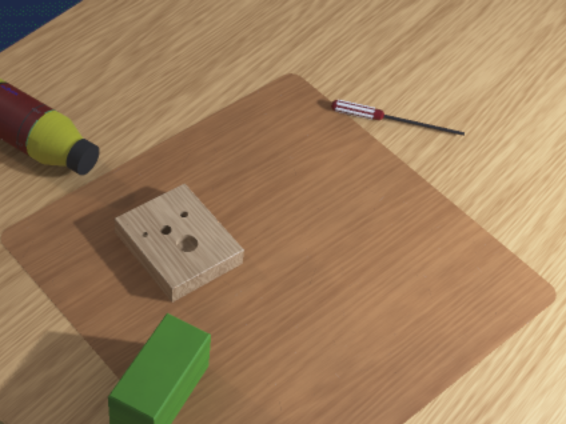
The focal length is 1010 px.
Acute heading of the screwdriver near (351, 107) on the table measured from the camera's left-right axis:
13°
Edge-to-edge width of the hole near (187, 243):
18 millimetres
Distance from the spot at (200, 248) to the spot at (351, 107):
232 millimetres
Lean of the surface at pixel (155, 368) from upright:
90°
